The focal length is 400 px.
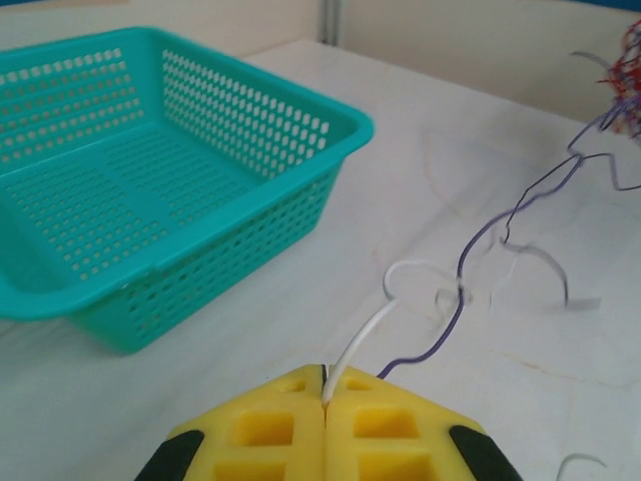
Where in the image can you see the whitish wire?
(354, 348)

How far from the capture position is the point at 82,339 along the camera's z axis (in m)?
0.271

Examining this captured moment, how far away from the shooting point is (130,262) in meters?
0.185

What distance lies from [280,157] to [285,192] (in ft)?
0.480

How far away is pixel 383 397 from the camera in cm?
7.4

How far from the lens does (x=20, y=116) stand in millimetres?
392

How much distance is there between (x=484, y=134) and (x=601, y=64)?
224 mm

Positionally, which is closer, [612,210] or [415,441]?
[415,441]

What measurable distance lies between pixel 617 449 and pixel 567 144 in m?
0.387

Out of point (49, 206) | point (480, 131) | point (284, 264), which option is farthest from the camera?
point (480, 131)

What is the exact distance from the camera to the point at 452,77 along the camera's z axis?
704 millimetres

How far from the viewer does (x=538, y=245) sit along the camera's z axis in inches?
14.15

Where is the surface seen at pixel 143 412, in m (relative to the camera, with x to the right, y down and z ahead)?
(-0.108, 0.105, 0.237)

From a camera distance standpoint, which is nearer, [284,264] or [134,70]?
[284,264]

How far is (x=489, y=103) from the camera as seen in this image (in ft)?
1.903

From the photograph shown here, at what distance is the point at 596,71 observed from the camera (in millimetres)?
563

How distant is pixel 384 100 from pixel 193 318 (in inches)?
16.86

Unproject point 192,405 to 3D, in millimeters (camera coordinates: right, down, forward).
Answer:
(-79, 102, 242)
